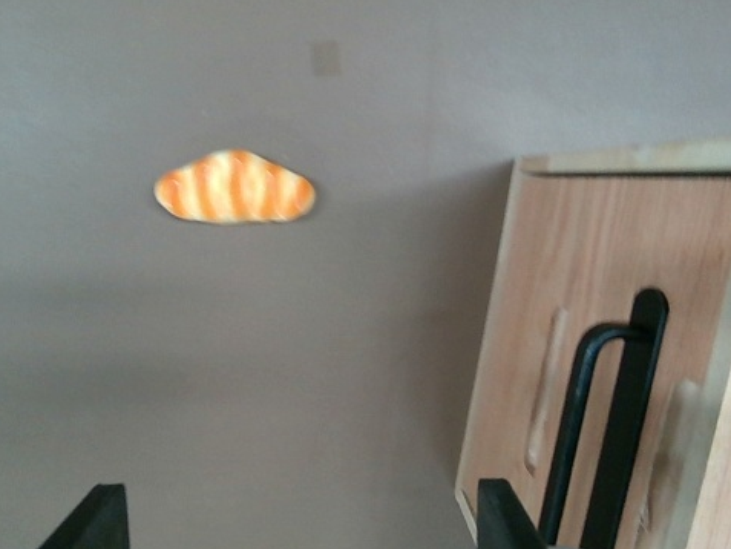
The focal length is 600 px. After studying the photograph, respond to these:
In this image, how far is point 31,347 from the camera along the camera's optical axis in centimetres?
54.2

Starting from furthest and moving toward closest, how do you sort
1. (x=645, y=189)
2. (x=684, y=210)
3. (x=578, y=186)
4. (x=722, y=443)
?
(x=578, y=186), (x=645, y=189), (x=684, y=210), (x=722, y=443)

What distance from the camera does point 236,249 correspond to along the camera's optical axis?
0.543 meters

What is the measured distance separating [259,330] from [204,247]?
0.092m

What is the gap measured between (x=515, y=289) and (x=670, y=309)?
218 mm

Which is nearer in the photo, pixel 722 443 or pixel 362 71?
pixel 722 443

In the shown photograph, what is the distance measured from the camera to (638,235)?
13.12 inches

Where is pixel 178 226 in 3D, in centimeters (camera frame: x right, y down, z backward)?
(-17.1, -4.4, -53.6)

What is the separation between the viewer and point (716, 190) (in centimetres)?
27.2

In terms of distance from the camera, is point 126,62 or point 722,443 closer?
point 722,443

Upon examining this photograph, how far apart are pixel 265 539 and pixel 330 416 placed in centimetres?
14.4

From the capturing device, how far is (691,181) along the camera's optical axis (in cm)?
29.0

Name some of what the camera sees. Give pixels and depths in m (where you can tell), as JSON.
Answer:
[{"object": "striped orange bread roll", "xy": [235, 187], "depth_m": 0.500}, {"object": "top drawer", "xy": [567, 356]}, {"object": "black handle", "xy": [627, 417], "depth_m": 0.315}]

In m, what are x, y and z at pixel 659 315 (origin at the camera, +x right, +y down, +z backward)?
(0.145, 0.020, -0.297)

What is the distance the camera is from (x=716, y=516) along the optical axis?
255 millimetres

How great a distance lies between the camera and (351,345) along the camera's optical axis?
0.566m

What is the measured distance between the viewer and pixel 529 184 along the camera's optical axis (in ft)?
1.684

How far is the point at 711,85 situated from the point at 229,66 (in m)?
0.441
